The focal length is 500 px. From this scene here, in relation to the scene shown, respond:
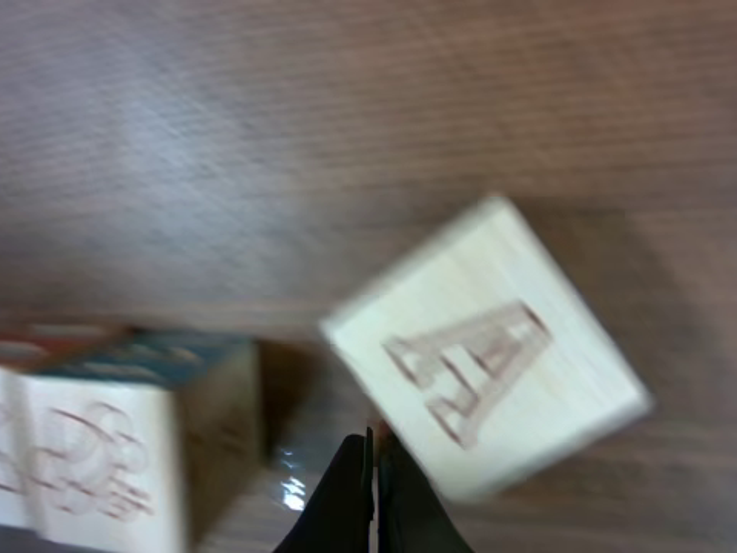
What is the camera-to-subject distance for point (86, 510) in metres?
0.083

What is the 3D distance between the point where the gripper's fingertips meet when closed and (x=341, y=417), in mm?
11

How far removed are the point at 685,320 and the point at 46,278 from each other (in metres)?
0.133

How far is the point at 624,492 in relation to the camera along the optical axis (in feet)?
0.294

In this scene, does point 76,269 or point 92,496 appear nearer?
point 92,496

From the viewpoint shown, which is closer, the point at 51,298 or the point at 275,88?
the point at 275,88

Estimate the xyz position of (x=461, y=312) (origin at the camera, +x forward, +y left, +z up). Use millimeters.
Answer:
(62, -12, -4)

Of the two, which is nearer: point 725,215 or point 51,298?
point 725,215

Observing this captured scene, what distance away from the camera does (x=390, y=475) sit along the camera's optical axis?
7.4cm

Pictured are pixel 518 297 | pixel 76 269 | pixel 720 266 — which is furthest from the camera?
pixel 76 269

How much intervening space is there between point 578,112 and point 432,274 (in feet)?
0.143

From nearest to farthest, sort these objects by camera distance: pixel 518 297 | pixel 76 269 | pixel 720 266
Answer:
pixel 518 297
pixel 720 266
pixel 76 269

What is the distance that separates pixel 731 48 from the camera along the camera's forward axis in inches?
2.99

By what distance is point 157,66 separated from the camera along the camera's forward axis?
101 mm

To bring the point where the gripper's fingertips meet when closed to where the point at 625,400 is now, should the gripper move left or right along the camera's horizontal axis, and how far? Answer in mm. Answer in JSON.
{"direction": "right", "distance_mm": 30}

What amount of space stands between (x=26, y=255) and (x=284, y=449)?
0.076m

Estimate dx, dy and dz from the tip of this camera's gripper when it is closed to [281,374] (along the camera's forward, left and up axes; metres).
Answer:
(0.009, 0.019, 0.014)

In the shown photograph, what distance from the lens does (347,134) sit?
93 mm

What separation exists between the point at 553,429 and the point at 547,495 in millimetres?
41

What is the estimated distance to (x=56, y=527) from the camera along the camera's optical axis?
85 millimetres

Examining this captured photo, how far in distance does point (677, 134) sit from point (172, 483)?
98mm

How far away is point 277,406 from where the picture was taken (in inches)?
4.14

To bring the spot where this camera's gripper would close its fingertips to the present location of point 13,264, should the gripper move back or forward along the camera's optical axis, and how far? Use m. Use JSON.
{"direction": "forward", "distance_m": 0.023}

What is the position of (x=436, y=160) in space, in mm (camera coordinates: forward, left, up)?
(90, -12, 21)

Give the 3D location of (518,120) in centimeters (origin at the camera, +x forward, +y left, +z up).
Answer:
(8.5, -2.6, 2.7)

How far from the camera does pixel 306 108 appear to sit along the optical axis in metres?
0.094

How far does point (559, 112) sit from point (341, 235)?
0.044 metres
